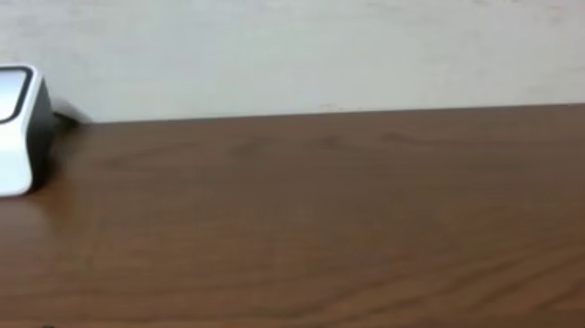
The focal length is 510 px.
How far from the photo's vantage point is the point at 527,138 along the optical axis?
1.835 feet

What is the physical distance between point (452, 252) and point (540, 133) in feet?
0.86

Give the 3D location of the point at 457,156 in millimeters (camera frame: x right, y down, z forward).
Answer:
(171, -7, 519)

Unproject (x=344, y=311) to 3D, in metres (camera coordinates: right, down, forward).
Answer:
(0.035, 0.098, 0.331)

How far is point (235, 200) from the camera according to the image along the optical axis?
0.45m

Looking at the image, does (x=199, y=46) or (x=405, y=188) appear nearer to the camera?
(x=405, y=188)

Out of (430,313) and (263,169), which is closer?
(430,313)

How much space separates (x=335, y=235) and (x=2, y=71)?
0.36 meters

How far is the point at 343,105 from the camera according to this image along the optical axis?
621mm

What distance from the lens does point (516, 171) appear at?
49.5cm

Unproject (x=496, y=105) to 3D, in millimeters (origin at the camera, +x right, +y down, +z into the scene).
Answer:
(261, -75, 638)

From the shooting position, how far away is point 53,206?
44.9cm

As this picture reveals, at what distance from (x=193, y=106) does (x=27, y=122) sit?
19.5 centimetres

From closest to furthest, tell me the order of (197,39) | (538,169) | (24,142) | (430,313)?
(430,313), (24,142), (538,169), (197,39)

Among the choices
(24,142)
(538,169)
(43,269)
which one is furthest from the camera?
(538,169)

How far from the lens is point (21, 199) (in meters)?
0.46

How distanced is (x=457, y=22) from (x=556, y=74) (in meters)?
0.15

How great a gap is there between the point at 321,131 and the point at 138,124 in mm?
212

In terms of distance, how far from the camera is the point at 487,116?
24.12 inches

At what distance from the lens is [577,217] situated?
42.3 cm

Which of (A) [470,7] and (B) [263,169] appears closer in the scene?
(B) [263,169]

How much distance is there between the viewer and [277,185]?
0.47 metres

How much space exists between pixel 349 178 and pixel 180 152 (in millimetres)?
181
